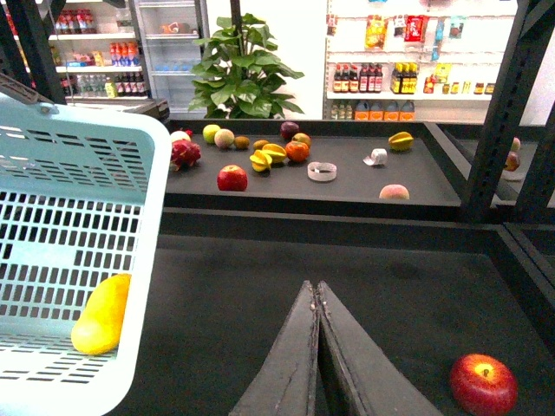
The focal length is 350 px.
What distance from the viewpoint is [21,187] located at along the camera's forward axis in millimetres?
494

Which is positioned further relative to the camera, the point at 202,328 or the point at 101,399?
the point at 202,328

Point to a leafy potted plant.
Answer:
(244, 65)

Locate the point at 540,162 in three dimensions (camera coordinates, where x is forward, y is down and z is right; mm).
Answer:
(729, -106, 560)

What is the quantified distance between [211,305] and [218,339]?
83mm

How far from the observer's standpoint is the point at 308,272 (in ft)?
2.424

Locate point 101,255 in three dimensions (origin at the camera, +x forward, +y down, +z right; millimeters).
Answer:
(499, 62, -257)

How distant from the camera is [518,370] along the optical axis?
0.529 m

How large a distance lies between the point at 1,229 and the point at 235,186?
0.623 meters

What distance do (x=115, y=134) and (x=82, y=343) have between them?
9.08 inches

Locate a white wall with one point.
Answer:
(308, 26)

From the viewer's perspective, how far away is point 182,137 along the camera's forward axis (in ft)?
4.484

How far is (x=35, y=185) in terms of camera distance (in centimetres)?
49.0

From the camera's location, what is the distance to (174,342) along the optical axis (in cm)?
59.2

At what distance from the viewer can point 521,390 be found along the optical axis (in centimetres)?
50.2

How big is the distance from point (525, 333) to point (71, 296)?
2.408 ft

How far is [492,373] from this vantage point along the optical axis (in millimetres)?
455

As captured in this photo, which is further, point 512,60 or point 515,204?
point 515,204
